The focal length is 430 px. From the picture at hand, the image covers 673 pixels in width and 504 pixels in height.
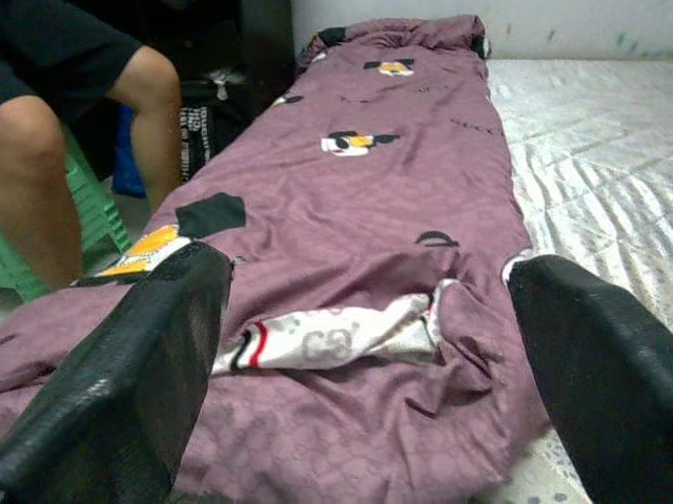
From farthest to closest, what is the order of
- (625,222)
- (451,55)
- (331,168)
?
1. (451,55)
2. (331,168)
3. (625,222)

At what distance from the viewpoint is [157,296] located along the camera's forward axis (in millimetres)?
70

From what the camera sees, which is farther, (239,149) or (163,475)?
(239,149)

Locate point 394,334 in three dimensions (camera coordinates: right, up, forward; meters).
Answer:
(0.049, -0.070, 0.352)

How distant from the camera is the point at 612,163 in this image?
702 mm

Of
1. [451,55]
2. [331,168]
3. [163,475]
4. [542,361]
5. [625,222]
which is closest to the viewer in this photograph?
[163,475]

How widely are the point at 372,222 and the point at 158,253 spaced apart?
260 mm

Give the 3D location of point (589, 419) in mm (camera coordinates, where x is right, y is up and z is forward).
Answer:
(43, -29, 72)

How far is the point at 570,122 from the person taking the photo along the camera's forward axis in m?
0.863

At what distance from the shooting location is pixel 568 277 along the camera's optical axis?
8.1 centimetres

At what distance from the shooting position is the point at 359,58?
1.218m

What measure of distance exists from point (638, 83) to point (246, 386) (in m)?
1.225

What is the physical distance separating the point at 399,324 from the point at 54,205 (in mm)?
715

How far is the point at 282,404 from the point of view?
11.94 inches

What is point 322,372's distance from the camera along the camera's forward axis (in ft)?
1.140

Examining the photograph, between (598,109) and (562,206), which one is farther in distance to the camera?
(598,109)

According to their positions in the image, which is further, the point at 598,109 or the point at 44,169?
the point at 598,109

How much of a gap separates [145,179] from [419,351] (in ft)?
3.153

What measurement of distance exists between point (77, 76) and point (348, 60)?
67.8 centimetres

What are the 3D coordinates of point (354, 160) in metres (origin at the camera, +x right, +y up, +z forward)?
(0.032, 0.143, 0.691)

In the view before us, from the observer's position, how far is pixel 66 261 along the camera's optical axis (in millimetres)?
854

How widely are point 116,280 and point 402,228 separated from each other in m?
0.320

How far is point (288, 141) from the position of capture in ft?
2.543
